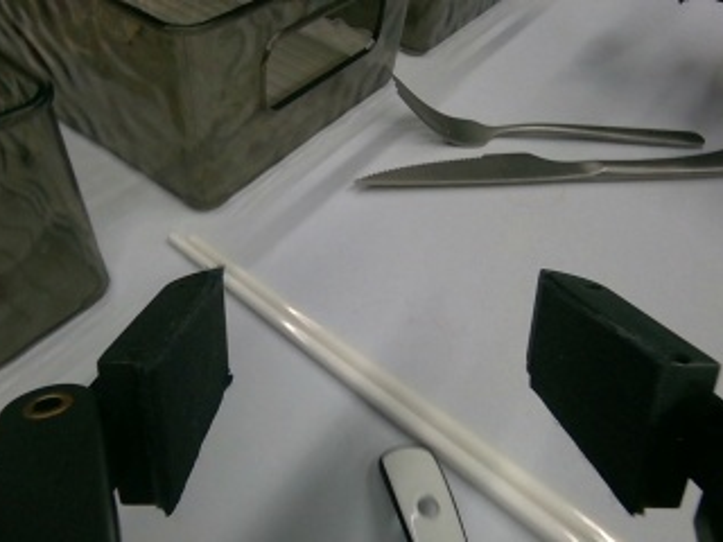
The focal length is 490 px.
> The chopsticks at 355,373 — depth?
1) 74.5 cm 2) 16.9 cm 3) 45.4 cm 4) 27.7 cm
2
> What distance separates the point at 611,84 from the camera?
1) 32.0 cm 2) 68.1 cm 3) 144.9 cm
1
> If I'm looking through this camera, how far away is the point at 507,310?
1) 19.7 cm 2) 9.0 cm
1
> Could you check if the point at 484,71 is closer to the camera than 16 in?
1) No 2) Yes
2
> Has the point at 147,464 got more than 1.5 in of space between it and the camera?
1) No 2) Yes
2
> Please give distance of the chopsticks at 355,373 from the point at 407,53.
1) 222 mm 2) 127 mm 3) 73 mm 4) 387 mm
1
